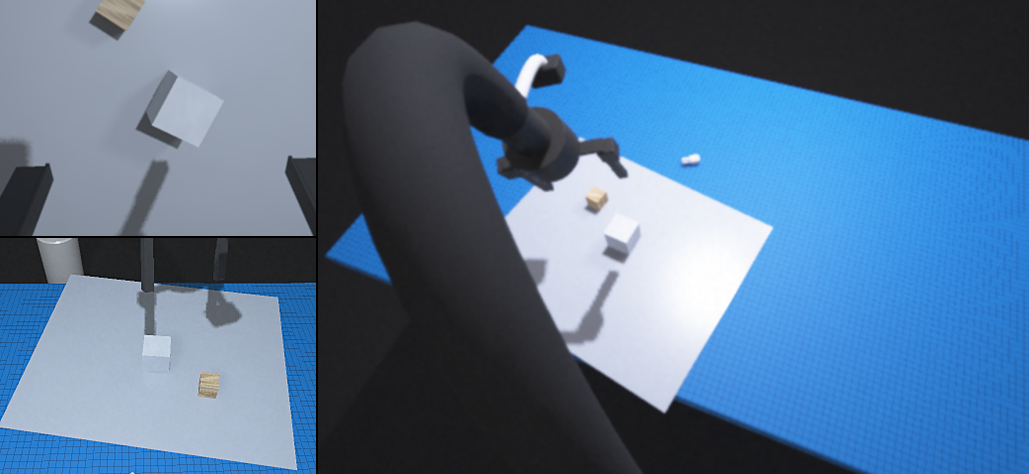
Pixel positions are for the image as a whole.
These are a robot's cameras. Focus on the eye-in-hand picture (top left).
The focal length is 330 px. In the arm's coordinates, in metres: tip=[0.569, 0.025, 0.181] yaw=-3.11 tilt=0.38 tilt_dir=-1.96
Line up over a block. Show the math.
Block: at (183, 109)
Going straight down, the gripper lands at: (138, 93)
Offset right in the picture ≈ 0.031 m
Offset up in the picture ≈ -0.005 m
Picture right, in the arm's axes = (cos(yaw), sin(yaw)) = (cos(-3.11), sin(-3.11)) = (-1.000, -0.032)
Picture up, in the arm's axes = (-sin(yaw), cos(yaw)) = (0.032, -1.000)
Move = offset right · picture right + offset up · picture up = 0.031 · (-1.000, -0.032) + (-0.005) · (0.032, -1.000) = (-0.031, 0.004) m
Goal = tip + move = (0.569, 0.025) + (-0.031, 0.004) = (0.538, 0.029) m
Distance to move = √((-0.031)² + 0.004²) = 0.031 m
Lined up before the move (within 0.02 m)? 0.031 ≥ 0.02, so no
